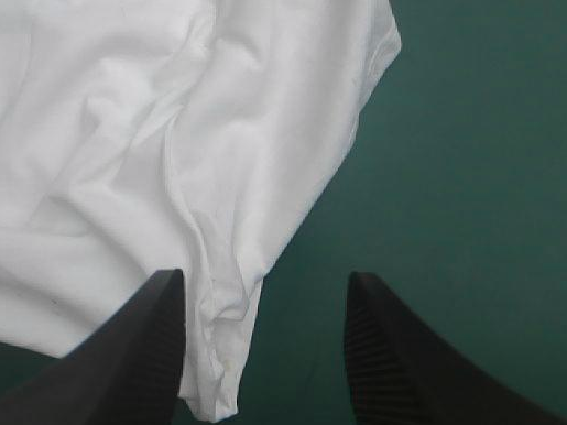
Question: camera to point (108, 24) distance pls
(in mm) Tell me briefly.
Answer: Seen from the camera, point (108, 24) lies at a depth of 292 mm.

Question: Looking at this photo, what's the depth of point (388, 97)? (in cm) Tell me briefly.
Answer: In camera coordinates, point (388, 97) has a depth of 31.1 cm.

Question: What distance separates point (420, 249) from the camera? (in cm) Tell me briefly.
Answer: The depth of point (420, 249) is 31.5 cm.

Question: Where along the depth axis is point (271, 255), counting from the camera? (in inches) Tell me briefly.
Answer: Point (271, 255) is at a depth of 11.7 in.

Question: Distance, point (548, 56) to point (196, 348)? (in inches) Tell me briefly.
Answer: The real-world distance between point (548, 56) and point (196, 348) is approximately 10.1 in.

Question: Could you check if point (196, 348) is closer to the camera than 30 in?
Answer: Yes.

